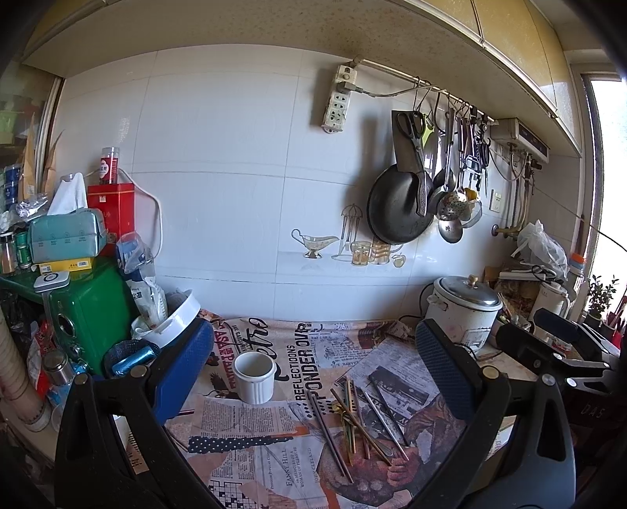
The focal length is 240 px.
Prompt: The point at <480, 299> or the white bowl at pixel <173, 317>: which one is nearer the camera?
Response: the white bowl at pixel <173, 317>

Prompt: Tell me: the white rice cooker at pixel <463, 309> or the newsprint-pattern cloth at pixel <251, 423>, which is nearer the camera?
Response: I'd say the newsprint-pattern cloth.

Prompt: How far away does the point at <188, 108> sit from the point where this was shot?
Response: Roughly 48.2 cm from the viewpoint.

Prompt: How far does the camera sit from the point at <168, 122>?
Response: That's 48.0 cm.

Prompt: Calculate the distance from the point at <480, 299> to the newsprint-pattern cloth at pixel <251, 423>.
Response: It's about 67.8 cm.

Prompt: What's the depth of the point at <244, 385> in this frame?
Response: Approximately 41.2 cm.

